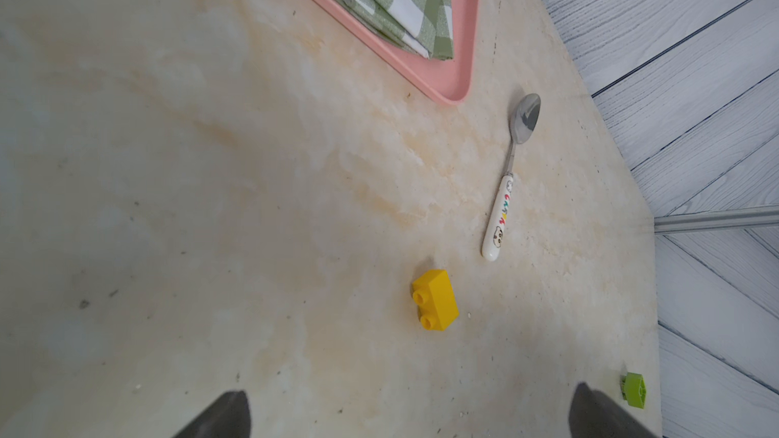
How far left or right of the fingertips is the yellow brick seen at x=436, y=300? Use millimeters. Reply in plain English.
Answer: For the fingers to line up with the yellow brick seen at x=436, y=300, the hand should shift 21 millimeters to the right.
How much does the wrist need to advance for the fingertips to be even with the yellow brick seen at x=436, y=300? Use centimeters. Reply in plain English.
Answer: For the fingertips to be even with the yellow brick seen at x=436, y=300, the arm must advance 10.6 centimeters.
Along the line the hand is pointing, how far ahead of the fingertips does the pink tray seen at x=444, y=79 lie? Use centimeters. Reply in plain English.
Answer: The remaining forward travel before the fingers are even with the pink tray seen at x=444, y=79 is 22.3 centimeters.
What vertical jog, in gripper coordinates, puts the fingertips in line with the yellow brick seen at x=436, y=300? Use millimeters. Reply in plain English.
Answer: The up/down offset of the yellow brick seen at x=436, y=300 from the tool axis, in the gripper's own frame, is 59 millimeters down.
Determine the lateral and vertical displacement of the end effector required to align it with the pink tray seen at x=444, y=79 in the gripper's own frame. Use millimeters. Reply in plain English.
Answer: Aligning the claw with the pink tray seen at x=444, y=79 in the end effector's frame takes 34 millimeters to the right and 50 millimeters up.
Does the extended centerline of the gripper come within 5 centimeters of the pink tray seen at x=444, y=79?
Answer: No.
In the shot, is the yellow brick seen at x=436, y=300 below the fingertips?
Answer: No.
